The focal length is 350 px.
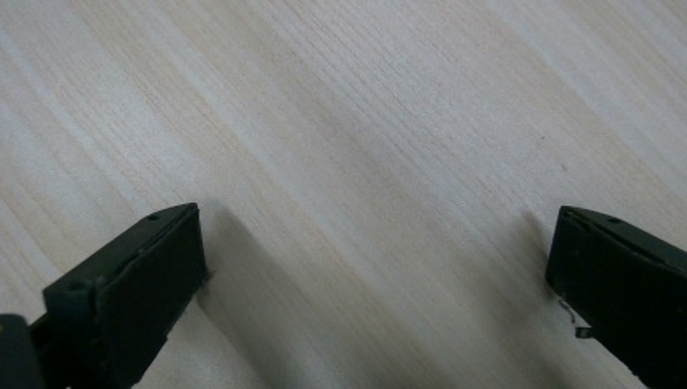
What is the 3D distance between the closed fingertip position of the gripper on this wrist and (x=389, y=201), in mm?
12

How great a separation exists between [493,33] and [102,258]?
0.379ft

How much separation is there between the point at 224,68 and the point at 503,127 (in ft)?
0.280

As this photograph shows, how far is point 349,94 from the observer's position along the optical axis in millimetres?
105

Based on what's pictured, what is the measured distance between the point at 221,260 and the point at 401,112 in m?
0.068

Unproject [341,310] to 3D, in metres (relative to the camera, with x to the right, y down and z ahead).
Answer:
(-0.001, 0.033, 0.100)

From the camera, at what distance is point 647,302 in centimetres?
6.0

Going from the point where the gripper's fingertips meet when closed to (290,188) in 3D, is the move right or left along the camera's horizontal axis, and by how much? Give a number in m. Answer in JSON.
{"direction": "left", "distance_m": 0.024}

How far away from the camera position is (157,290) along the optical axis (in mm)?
67

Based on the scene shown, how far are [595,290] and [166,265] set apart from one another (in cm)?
8.7

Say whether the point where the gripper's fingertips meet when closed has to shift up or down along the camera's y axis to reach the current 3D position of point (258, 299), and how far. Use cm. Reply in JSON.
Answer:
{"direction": "down", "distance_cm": 2.3}

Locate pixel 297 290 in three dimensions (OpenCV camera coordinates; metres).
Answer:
(-0.013, 0.028, 0.100)

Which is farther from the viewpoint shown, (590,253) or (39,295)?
(39,295)

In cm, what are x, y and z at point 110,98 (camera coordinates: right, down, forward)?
(-7.0, -2.9, 10.6)

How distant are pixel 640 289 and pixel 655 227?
0.181 feet

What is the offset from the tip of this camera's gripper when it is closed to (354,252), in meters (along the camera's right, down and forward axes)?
(-0.006, 0.010, -0.011)

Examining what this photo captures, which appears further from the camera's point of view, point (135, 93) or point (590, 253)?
point (135, 93)

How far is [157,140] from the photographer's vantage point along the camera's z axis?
105 millimetres

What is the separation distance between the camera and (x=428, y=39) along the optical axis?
107 millimetres

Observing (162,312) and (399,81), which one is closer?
(162,312)

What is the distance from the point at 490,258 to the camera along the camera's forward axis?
10.1cm

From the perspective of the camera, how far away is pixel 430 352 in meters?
0.099

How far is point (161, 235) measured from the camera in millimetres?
69

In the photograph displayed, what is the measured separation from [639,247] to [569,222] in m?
0.016

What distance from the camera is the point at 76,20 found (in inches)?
4.26
